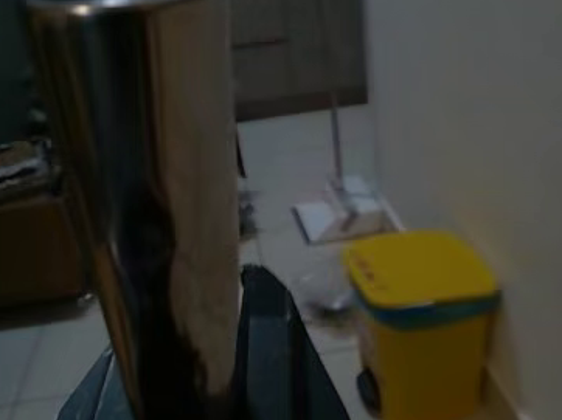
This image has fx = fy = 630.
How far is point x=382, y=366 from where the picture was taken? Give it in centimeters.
~108.8 cm

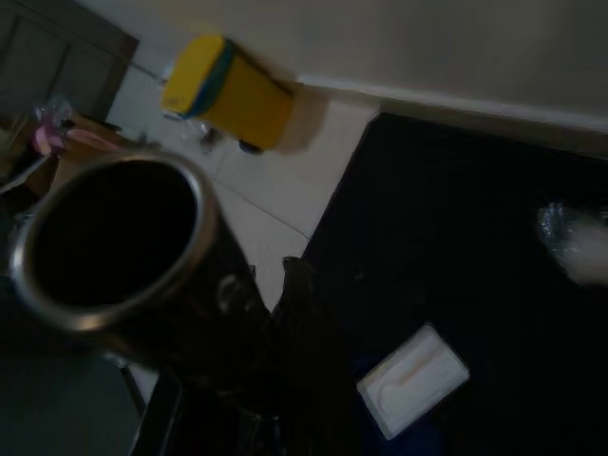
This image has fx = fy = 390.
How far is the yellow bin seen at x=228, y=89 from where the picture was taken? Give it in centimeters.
~102.3 cm

